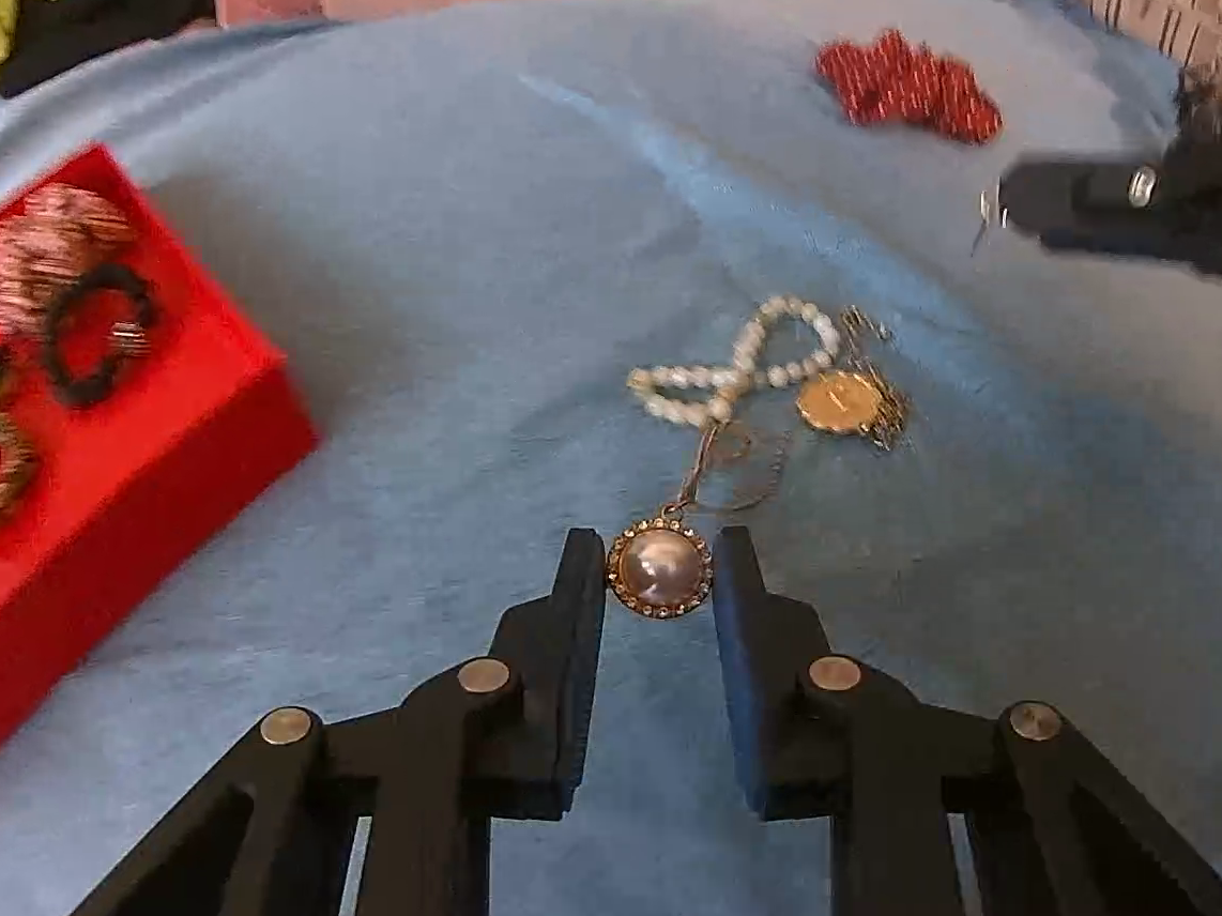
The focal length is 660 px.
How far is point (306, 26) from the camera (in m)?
0.404
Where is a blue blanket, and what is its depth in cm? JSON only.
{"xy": [1136, 505], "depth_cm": 16.3}
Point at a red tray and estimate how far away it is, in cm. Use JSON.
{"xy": [162, 495], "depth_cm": 12.6}
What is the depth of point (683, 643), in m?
0.139
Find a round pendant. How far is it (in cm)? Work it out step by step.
Location: (661, 563)
Endpoints: (659, 518), (659, 619)
Size in pixels = 619 - 518 = 101 px
True size ≈ 1.8 cm
Distance from the camera = focal length · true size / size in pixels = 660 · 1.8 / 101 = 11.8 cm
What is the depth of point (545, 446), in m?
0.173
